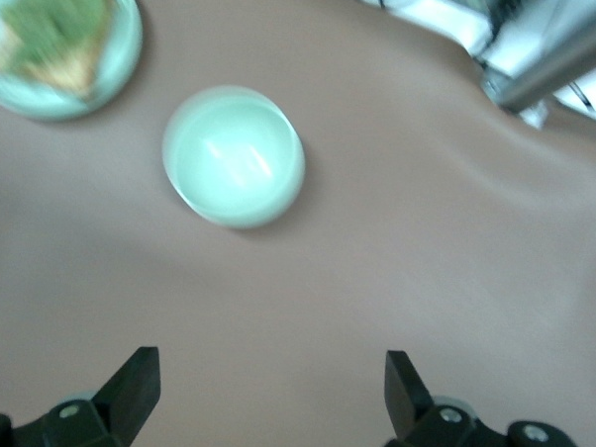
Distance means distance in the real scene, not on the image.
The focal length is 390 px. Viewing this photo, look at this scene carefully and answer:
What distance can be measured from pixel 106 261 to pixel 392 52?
415 mm

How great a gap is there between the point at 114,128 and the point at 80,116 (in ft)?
0.138

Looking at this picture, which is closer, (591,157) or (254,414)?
(254,414)

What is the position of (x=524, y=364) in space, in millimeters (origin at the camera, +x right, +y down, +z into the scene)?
(258, 161, 434)

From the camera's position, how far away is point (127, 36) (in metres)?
0.439

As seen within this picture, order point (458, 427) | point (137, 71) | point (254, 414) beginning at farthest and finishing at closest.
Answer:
point (137, 71) > point (254, 414) > point (458, 427)

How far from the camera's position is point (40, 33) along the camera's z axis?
0.412 meters

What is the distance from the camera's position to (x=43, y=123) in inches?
17.41

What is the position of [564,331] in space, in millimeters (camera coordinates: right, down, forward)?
(307, 125, 438)

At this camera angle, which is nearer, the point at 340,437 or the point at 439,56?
the point at 340,437

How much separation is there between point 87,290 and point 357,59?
1.352ft

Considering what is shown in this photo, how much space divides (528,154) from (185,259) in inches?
16.57

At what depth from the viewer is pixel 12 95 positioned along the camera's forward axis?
17.05 inches

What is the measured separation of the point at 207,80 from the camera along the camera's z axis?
1.483 feet

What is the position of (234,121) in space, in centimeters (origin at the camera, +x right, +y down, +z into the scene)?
(-7.0, -11.2, 42.0)

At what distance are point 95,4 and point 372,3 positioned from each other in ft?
1.051

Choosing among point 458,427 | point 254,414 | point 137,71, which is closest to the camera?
point 458,427

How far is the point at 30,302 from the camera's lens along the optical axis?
42.5 centimetres

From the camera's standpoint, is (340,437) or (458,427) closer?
(458,427)

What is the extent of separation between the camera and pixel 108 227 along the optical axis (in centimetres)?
43.5

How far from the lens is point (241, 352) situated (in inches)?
16.80

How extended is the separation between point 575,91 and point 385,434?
17.28 inches

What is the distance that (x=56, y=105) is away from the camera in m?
0.435
